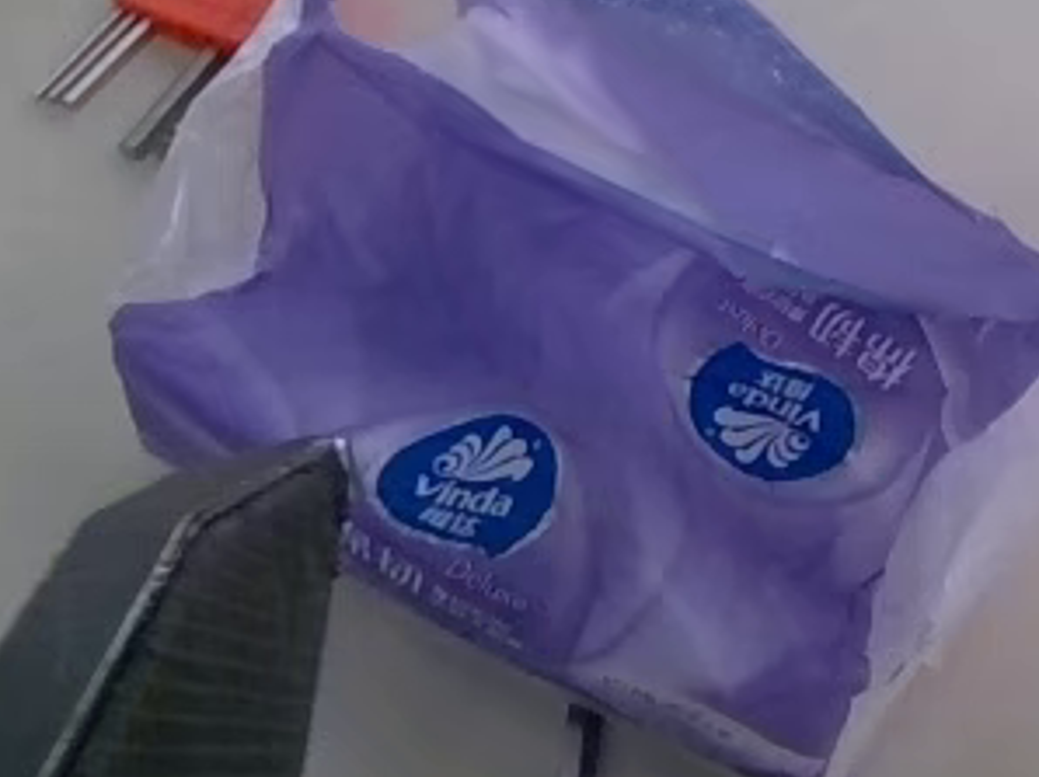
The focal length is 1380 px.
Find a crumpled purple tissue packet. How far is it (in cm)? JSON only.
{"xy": [594, 430], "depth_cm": 18.7}
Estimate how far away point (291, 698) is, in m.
0.090
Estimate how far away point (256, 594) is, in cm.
8.4
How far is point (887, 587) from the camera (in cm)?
17.9
